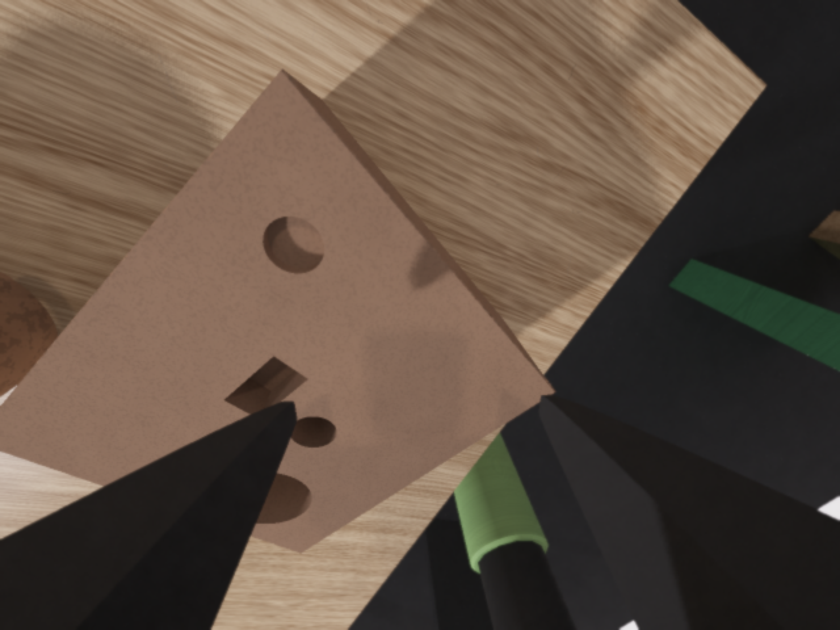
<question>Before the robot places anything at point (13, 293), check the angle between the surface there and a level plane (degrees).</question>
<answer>88°</answer>
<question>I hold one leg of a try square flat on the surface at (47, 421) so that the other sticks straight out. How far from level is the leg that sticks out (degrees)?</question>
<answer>90°</answer>
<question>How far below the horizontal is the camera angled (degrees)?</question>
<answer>59°</answer>
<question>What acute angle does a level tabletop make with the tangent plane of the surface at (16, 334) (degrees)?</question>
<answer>88°</answer>
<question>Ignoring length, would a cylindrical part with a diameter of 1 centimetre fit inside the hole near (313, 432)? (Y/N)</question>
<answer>Y</answer>
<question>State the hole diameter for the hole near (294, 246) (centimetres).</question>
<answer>2 centimetres</answer>
